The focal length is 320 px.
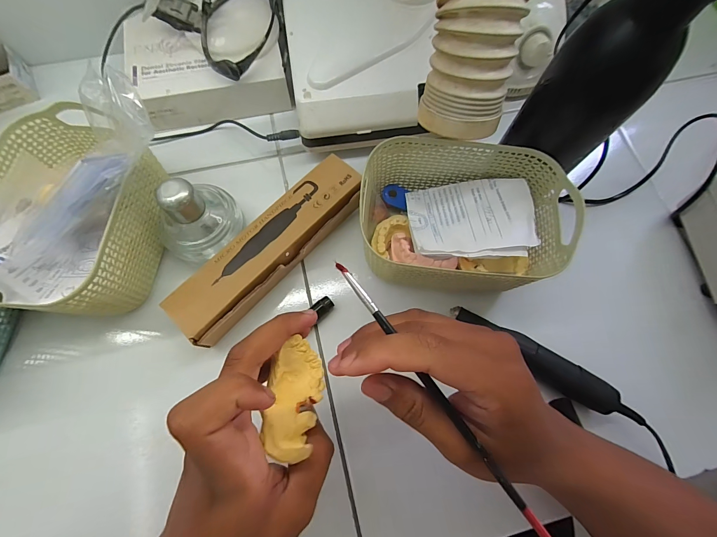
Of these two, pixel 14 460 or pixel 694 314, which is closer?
pixel 14 460

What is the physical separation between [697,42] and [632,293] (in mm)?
367

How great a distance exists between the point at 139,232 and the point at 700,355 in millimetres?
586

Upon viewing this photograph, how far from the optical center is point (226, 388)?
0.139 metres

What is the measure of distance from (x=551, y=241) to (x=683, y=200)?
18.2cm

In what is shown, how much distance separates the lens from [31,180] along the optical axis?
290mm

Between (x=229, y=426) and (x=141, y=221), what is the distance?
8.85 inches

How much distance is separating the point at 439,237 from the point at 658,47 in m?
0.180

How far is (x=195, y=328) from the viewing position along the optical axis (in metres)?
0.264

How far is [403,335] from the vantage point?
15.6cm

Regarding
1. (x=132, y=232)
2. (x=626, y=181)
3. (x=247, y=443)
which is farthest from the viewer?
(x=626, y=181)

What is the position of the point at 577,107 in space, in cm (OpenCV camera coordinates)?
(16.8, -12.3, 24.5)

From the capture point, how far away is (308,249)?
1.076ft

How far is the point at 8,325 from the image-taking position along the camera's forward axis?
0.288 m

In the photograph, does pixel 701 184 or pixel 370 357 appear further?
pixel 701 184

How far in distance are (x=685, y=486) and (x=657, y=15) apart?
1.032 ft

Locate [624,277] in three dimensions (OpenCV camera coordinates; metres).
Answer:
(0.328, 0.011, 0.395)

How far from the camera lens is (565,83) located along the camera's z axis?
0.794ft

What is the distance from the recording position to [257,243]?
29.3 centimetres

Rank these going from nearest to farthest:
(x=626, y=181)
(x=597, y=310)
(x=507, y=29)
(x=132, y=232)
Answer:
(x=507, y=29) → (x=132, y=232) → (x=626, y=181) → (x=597, y=310)

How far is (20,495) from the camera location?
29.3cm

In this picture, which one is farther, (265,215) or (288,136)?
(288,136)

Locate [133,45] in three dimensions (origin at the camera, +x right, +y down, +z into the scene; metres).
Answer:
(-0.245, -0.243, 0.348)
